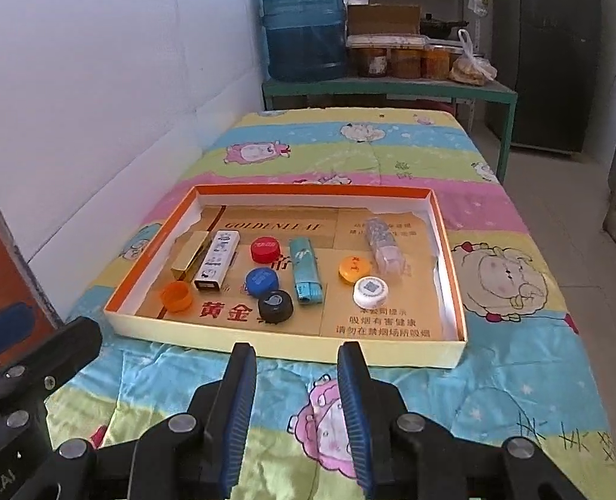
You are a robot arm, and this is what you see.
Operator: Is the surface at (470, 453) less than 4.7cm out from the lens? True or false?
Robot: false
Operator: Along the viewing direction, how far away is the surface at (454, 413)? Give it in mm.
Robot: 230mm
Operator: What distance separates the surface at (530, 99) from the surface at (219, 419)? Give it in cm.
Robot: 227.4cm
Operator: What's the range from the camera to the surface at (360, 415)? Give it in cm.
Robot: 8.5cm
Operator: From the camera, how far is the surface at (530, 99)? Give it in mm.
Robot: 1703mm
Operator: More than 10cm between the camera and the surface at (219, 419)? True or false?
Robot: false
